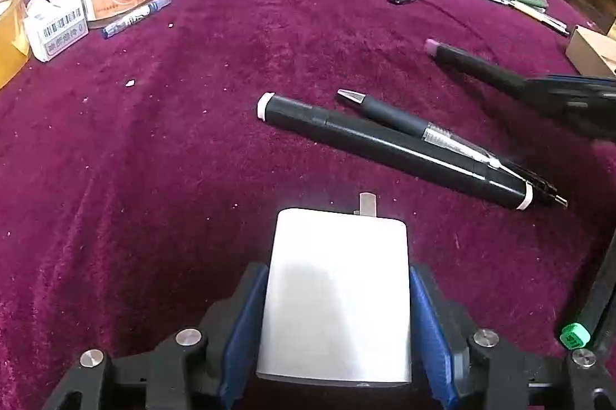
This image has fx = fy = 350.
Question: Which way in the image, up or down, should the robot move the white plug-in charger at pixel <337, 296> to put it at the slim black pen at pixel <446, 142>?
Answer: Up

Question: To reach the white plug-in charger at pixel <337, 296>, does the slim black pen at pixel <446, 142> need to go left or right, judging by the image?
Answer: Left

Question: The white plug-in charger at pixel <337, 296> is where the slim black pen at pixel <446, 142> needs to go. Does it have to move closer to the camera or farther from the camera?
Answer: Closer

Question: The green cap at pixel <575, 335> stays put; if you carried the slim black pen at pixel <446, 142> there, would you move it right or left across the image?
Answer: Right

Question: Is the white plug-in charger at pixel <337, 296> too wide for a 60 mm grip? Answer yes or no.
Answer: No

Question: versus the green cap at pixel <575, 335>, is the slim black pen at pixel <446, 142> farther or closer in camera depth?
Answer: Farther

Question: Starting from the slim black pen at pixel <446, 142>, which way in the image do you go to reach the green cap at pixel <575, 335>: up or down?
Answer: Down

